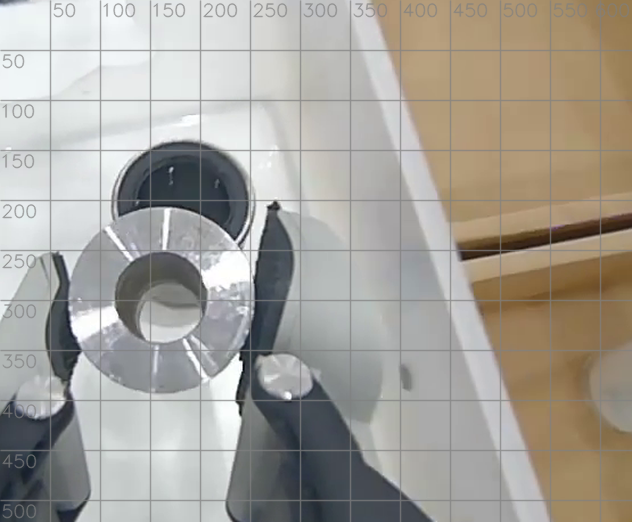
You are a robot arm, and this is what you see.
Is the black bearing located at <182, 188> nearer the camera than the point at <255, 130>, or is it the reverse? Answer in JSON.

{"value": "black bearing located at <182, 188>"}

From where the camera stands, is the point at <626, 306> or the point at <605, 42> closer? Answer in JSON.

{"value": "point at <626, 306>"}

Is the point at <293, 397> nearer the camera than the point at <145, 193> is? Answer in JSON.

{"value": true}

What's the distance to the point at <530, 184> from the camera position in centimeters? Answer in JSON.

{"value_cm": 29.7}

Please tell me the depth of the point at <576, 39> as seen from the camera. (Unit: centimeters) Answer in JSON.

{"value_cm": 32.9}

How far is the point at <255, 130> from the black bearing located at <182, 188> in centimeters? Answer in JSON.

{"value_cm": 8.5}

